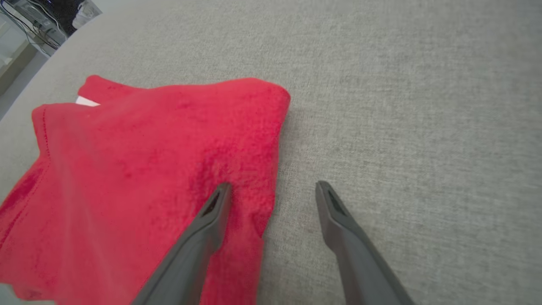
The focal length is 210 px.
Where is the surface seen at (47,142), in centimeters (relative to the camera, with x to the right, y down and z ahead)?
(-17.8, -0.7, 15.9)

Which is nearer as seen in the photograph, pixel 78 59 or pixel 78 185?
pixel 78 185

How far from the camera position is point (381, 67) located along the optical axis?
12.7cm

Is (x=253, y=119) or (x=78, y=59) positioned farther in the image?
(x=78, y=59)

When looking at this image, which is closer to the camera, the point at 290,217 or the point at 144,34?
the point at 290,217

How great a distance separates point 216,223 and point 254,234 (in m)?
0.028

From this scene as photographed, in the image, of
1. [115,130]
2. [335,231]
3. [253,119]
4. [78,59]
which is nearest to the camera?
[335,231]

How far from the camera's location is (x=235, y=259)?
0.096 meters

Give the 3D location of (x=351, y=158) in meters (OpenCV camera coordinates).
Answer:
(0.042, 0.004, 0.108)

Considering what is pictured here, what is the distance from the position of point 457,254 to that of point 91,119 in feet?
0.715

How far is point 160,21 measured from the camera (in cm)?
27.3

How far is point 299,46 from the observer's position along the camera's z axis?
0.519 feet

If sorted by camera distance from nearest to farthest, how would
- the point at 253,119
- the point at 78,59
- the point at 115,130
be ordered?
the point at 253,119 < the point at 115,130 < the point at 78,59

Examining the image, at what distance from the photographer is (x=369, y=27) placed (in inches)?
5.76

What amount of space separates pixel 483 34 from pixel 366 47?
6.7 centimetres

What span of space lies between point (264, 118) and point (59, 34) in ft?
5.164

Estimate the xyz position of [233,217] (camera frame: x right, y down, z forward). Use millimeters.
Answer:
(-18, 32, 101)

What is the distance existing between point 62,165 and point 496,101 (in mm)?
263

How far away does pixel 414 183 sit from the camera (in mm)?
95

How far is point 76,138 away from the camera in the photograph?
138 mm

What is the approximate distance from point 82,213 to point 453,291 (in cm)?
18.7

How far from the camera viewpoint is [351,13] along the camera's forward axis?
0.159 m

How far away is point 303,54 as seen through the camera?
15.2 cm
